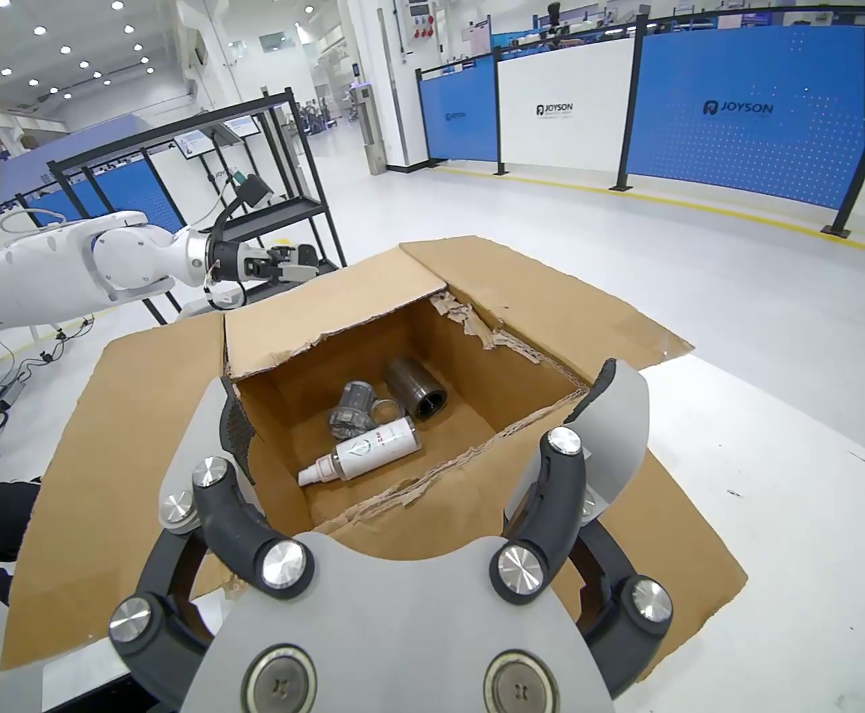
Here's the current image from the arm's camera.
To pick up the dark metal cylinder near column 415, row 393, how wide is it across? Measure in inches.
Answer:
2.0 in
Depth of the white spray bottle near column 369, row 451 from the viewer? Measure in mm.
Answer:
339 mm
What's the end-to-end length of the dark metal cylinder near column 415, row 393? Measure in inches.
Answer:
3.4 in
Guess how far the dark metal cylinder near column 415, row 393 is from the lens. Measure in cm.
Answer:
37.4 cm
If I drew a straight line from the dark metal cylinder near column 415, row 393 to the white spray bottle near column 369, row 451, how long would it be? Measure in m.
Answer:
0.081 m
